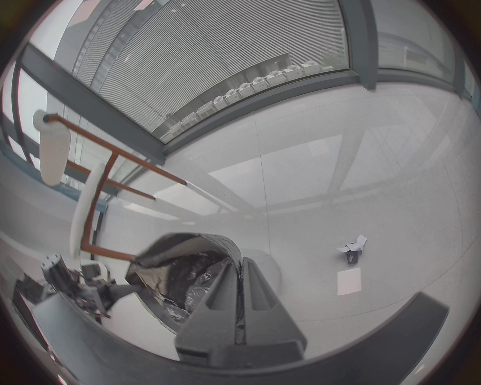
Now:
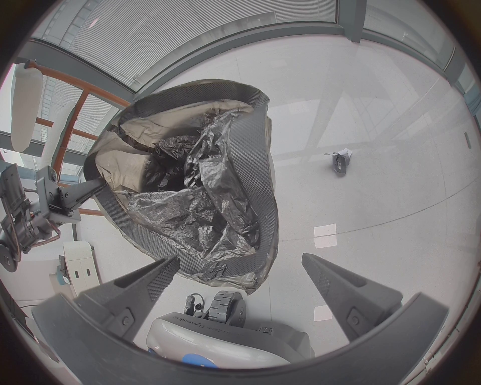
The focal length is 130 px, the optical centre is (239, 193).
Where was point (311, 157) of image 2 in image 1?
[324, 246]
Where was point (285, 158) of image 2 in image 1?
[298, 247]
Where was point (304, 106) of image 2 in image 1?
[321, 188]
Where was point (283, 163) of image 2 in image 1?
[295, 252]
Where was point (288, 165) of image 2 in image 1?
[300, 254]
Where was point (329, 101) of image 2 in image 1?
[347, 180]
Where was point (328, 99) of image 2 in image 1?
[347, 177]
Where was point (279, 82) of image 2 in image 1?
[297, 159]
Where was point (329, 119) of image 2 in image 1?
[346, 203]
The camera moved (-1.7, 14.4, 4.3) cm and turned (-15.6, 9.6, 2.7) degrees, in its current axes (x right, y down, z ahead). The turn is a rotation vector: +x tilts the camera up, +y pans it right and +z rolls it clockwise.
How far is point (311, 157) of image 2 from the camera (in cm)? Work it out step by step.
In image 1: (324, 246)
Lens distortion: too large to triangulate
Depth ≈ 32.3 cm
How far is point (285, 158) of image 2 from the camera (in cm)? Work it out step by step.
In image 1: (298, 247)
Lens distortion: too large to triangulate
Depth ≈ 34.2 cm
